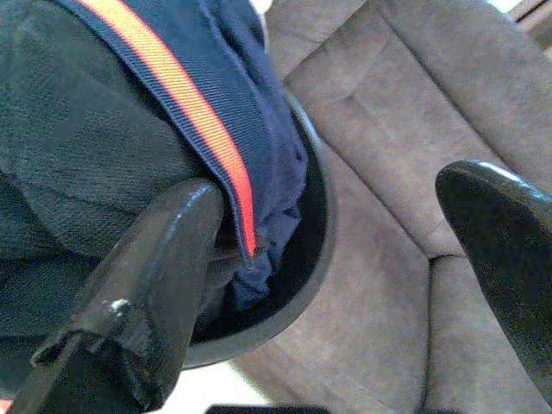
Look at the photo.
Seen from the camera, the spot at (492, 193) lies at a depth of 8.2cm.
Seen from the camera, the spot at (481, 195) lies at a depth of 8.6cm.
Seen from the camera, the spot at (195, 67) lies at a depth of 11.8cm.
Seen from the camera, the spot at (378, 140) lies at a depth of 89.2cm.
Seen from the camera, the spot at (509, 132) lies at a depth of 84.7cm.
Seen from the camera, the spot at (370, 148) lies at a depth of 89.9cm.
